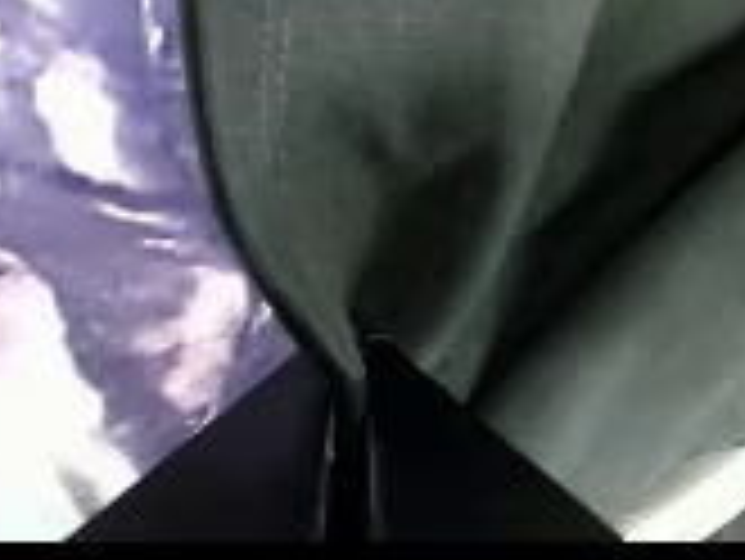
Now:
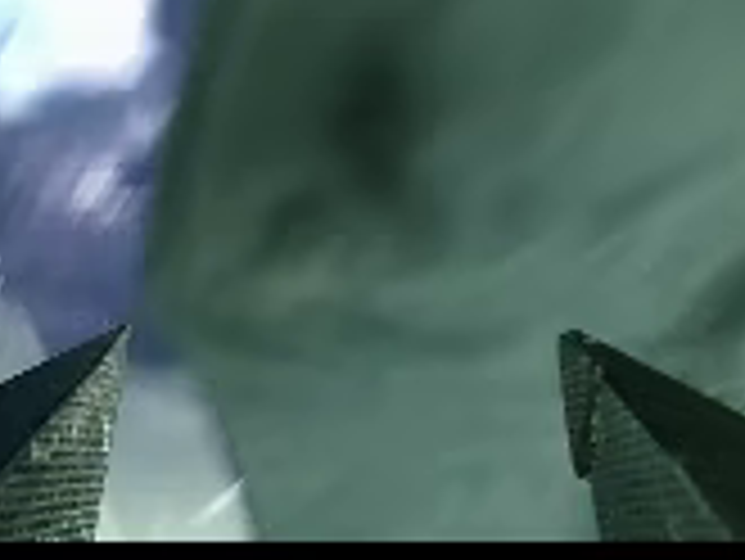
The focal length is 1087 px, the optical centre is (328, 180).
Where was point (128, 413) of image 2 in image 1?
out of view
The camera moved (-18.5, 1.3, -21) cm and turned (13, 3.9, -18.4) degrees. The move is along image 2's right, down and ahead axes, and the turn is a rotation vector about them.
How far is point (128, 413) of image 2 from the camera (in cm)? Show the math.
Same point in image 1: out of view, so can't triangulate
Depth by eye ≈ 27.6 cm
